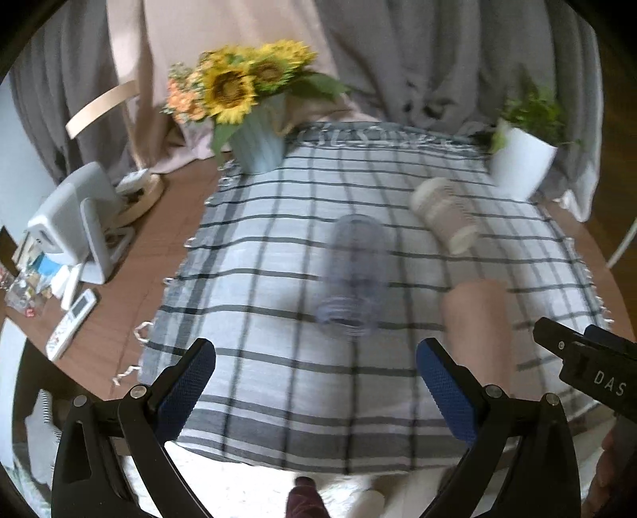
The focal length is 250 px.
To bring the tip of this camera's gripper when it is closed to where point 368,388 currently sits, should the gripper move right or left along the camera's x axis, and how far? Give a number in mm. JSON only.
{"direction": "right", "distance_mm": 50}

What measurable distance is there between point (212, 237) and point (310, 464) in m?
0.330

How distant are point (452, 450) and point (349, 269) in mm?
238

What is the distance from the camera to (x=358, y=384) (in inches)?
8.36

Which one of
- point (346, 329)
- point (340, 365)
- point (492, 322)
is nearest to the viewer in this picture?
point (492, 322)

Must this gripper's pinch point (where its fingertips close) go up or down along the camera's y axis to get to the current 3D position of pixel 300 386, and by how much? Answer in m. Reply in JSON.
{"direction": "down", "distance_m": 0.076}

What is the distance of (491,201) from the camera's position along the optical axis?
37.3 centimetres

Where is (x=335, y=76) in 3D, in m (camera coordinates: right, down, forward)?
(0.047, -0.469, 0.456)

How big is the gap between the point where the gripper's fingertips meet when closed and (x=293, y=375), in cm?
11.6

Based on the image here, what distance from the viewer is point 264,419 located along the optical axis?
0.643 ft

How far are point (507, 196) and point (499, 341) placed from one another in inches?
15.57

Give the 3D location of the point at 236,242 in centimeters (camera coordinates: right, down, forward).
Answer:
(-11.4, -4.1, 33.8)

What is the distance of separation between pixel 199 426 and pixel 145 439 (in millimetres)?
197

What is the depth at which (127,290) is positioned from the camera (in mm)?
310

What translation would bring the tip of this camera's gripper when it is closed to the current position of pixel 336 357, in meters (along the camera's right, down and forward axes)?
(0.021, 0.051, 0.101)

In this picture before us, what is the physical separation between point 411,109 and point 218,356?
0.609m

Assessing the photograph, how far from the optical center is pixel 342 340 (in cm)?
24.3

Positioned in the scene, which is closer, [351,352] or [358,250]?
[351,352]

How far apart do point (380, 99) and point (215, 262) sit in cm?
51.0

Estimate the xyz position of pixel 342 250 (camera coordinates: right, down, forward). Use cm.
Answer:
(3.5, -2.5, 31.5)

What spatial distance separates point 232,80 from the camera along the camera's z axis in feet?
0.845

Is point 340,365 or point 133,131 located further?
point 133,131

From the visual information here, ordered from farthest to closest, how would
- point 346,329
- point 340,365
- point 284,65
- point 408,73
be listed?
point 408,73
point 284,65
point 346,329
point 340,365

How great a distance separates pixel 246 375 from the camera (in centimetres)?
22.5

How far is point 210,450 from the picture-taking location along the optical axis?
17.5 cm

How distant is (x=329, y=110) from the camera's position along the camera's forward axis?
0.494 metres

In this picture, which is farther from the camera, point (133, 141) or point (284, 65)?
point (133, 141)
